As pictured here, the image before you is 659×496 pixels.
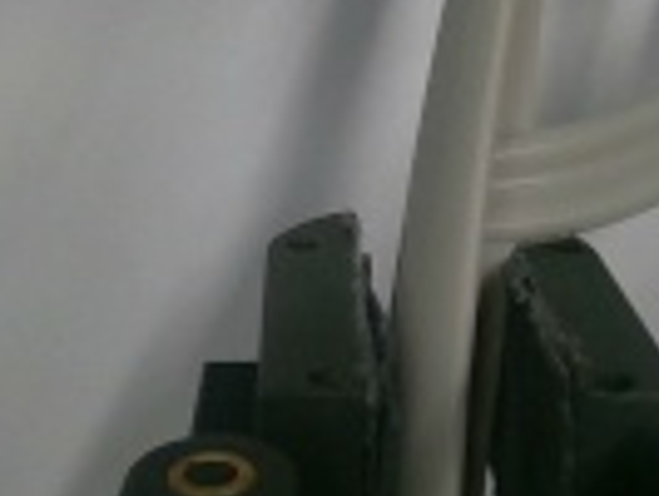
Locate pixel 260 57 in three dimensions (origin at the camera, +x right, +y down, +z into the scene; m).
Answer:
(-0.009, -0.026, 0.145)

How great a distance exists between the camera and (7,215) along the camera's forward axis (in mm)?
136

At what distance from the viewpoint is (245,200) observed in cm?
13.7

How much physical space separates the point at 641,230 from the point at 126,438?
0.069 m

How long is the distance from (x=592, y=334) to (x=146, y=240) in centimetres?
6.8

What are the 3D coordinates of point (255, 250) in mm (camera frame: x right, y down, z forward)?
(-9, 0, 135)

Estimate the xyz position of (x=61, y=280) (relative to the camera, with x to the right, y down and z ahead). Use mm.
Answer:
(-33, 4, 133)

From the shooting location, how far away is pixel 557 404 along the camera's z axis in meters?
0.079

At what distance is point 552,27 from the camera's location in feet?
0.485

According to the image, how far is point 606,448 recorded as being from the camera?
0.249 feet

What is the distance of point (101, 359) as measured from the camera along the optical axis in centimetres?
13.0

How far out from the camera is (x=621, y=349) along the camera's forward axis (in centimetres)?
8.1

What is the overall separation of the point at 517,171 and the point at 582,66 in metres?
0.054

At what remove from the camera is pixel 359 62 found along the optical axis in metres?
0.145

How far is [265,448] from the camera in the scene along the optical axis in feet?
0.249
